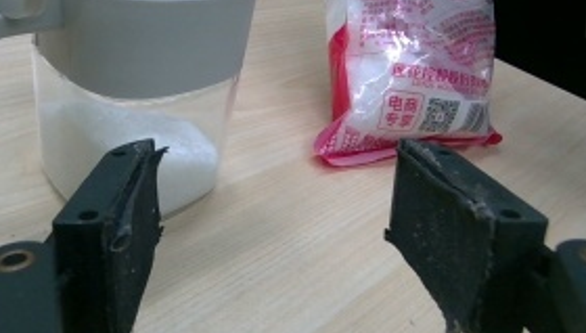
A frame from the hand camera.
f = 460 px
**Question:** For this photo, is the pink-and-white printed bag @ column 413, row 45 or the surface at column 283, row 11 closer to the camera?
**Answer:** the pink-and-white printed bag @ column 413, row 45

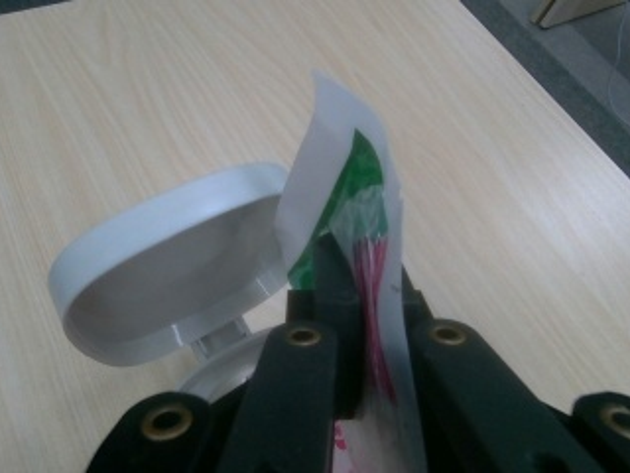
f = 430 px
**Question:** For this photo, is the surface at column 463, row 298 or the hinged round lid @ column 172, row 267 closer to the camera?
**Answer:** the hinged round lid @ column 172, row 267

